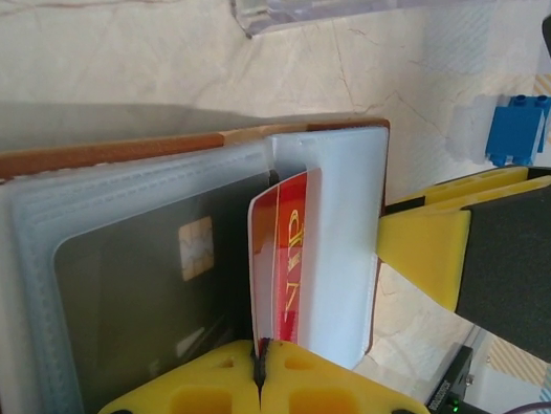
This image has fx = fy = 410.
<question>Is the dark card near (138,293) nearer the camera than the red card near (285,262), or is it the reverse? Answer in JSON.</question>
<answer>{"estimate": "dark card"}</answer>
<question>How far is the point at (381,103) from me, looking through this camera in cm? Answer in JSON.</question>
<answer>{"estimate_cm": 16.3}</answer>
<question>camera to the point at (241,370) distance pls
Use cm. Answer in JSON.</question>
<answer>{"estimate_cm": 7.5}</answer>
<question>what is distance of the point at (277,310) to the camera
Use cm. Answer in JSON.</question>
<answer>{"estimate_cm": 10.5}</answer>
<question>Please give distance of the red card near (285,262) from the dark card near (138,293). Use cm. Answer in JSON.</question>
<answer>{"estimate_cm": 4.1}</answer>
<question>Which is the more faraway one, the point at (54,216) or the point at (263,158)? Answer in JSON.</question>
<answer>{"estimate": "point at (263,158)"}</answer>
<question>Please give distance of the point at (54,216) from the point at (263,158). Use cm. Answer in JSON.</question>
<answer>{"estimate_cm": 5.2}</answer>
